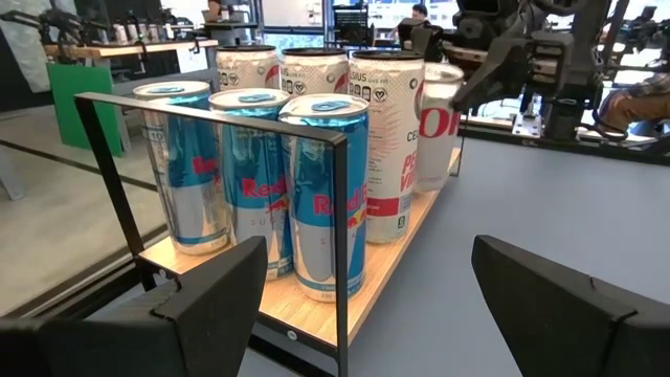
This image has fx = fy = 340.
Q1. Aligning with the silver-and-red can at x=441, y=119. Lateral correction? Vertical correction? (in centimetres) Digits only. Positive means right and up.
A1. (+8.6, +1.1)

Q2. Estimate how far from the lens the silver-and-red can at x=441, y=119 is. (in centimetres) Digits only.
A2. 32.0

